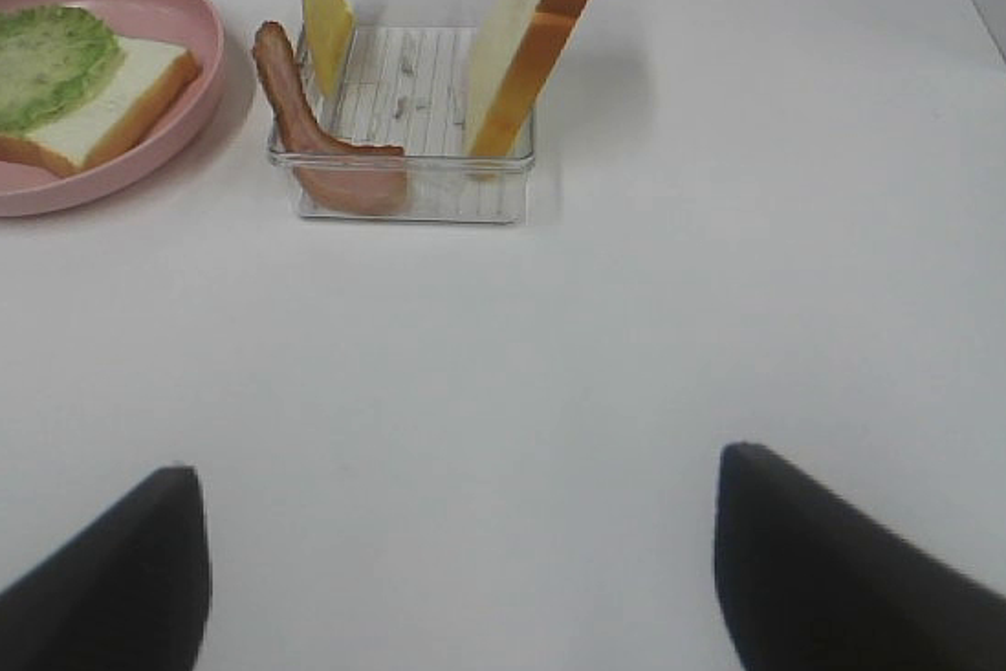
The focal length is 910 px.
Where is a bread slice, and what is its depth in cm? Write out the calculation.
Location: (99, 131)
Opposite edges: (14, 160), (189, 52)
Span in pixels = sqrt((189 - 14)**2 + (160 - 52)**2) = 206 px
Real span ~ 11.4 cm
Depth = focal length * real span / span in pixels = 910 * 11.4 / 206 = 50.4 cm
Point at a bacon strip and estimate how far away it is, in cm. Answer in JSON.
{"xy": [367, 193], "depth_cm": 46.6}
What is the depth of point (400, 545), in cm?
36.7
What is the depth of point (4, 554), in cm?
37.0
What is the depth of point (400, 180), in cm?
45.8
